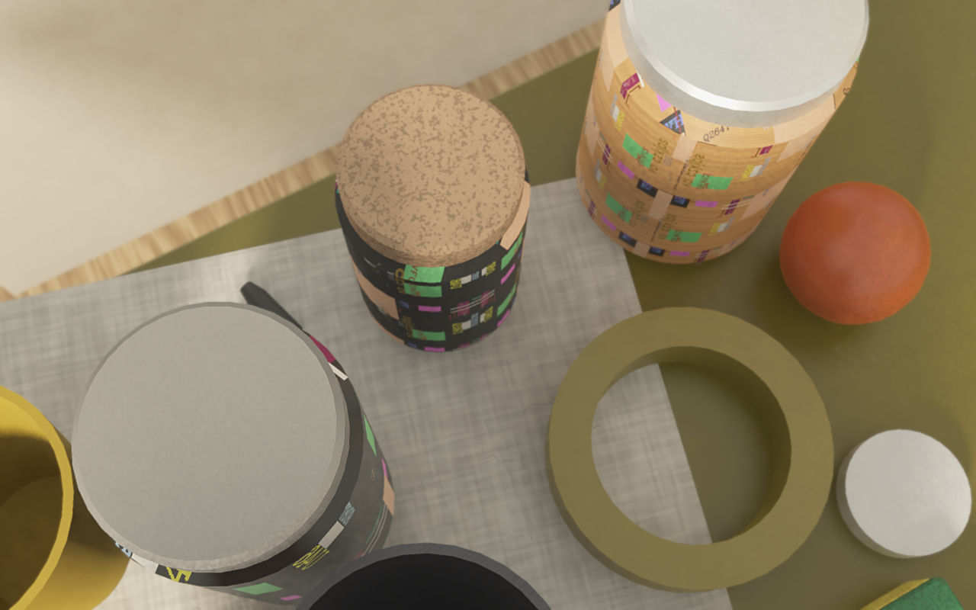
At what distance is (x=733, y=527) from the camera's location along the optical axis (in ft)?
1.347

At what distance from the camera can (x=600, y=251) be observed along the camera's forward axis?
446mm

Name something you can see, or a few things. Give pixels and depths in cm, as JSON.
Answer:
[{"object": "cap", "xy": [903, 494], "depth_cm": 40.4}, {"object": "jar", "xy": [231, 454], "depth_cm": 26.7}]

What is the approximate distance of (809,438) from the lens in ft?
1.303

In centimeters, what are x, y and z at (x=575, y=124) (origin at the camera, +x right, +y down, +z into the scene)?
(3.9, -8.0, 46.5)

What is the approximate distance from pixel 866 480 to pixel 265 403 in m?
0.248

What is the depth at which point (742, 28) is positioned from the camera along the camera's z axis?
32.8cm

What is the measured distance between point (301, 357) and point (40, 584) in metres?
0.109

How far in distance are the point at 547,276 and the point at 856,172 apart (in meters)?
0.146

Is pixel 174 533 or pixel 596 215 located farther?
pixel 596 215

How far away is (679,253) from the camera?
1.401 feet

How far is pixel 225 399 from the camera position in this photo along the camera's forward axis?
0.890ft

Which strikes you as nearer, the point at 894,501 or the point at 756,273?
the point at 894,501

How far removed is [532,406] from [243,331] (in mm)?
172

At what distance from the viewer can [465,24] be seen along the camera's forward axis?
110.6 cm

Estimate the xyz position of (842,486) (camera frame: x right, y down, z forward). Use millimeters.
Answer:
(138, 71, 409)

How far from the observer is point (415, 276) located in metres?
0.343
